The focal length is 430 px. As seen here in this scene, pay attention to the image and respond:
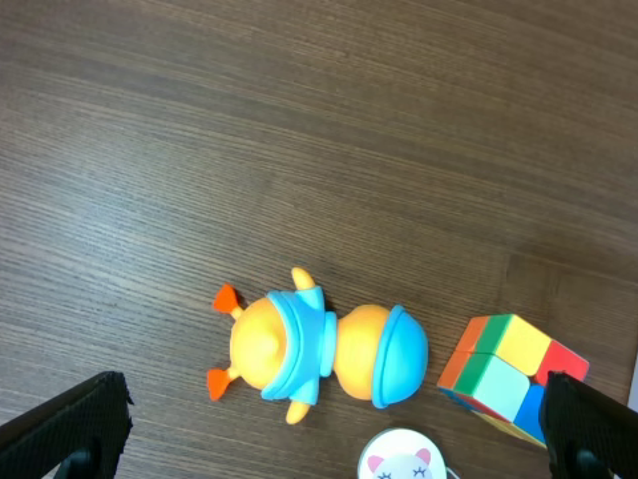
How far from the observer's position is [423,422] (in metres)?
0.253

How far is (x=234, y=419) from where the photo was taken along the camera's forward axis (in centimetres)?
24.5

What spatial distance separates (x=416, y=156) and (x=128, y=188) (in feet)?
0.617

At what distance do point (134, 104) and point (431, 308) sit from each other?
232mm

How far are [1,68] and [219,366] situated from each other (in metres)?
0.236

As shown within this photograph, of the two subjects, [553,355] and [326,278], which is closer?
[553,355]

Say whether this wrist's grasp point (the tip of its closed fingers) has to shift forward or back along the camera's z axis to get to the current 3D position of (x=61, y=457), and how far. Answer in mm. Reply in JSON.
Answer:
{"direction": "back", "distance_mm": 20}

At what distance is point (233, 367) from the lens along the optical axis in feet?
0.757

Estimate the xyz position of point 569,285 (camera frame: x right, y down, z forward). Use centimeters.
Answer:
(16.9, 3.1, 28.2)

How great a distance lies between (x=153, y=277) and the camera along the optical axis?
0.850 ft

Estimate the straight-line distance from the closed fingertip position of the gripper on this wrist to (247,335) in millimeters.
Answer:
126

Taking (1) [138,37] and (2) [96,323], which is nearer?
(2) [96,323]

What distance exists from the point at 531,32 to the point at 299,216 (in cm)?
23.7

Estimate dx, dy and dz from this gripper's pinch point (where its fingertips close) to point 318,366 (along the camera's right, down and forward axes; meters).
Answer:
(-0.003, 0.032, 0.130)

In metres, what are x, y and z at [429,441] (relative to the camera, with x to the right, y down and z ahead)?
(0.064, 0.115, 0.243)

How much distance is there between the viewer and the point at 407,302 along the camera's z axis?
27.0 centimetres

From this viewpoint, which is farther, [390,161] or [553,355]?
[390,161]

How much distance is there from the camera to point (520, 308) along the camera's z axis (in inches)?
10.84

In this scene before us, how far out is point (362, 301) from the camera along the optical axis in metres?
0.267

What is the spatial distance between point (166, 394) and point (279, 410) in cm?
6.4

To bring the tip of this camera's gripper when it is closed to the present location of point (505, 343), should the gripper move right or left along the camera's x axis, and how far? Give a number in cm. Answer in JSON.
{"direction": "right", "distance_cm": 9.3}

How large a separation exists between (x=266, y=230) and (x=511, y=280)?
16.3cm

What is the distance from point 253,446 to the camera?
0.242 m

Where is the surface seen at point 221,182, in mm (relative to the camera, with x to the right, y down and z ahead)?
(-62, -36, 277)

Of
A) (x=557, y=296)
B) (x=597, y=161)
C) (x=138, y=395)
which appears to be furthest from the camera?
(x=597, y=161)

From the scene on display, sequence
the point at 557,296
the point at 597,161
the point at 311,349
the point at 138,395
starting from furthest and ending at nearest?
the point at 597,161 → the point at 557,296 → the point at 138,395 → the point at 311,349

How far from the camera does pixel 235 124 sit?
0.288 meters
